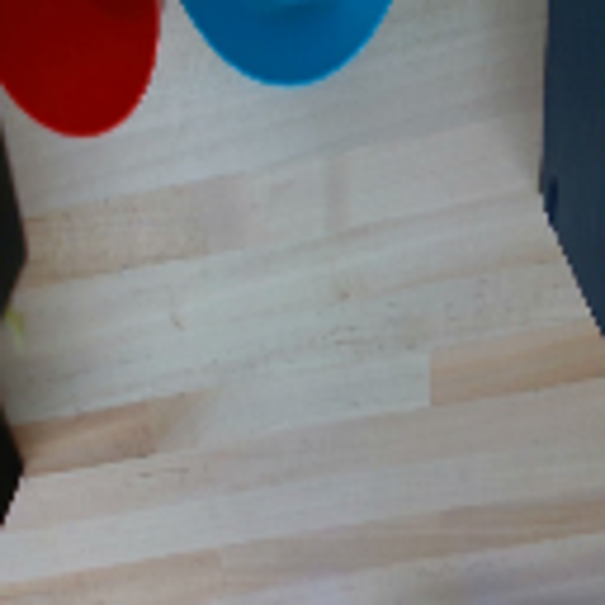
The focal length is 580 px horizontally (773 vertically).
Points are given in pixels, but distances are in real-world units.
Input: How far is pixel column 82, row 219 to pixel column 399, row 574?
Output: 30.8 centimeters
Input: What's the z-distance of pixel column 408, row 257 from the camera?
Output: 35.8 centimeters
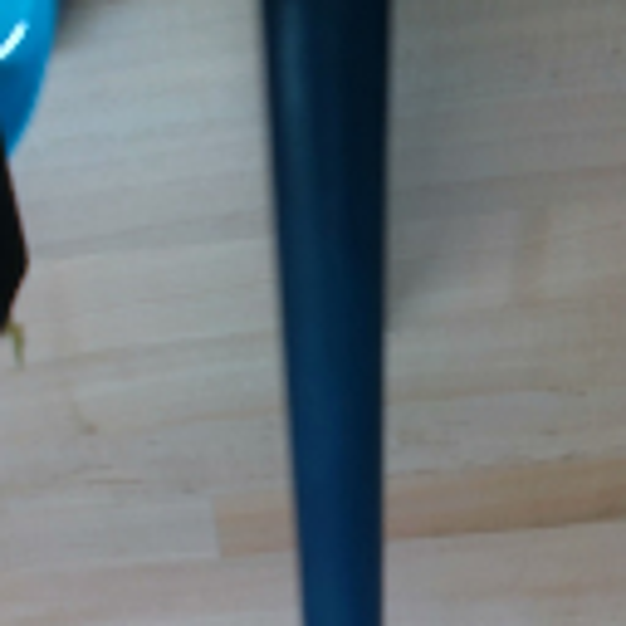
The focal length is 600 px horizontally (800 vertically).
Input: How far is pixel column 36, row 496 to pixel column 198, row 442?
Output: 8.8 centimeters
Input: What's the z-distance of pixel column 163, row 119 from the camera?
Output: 23.1 centimeters
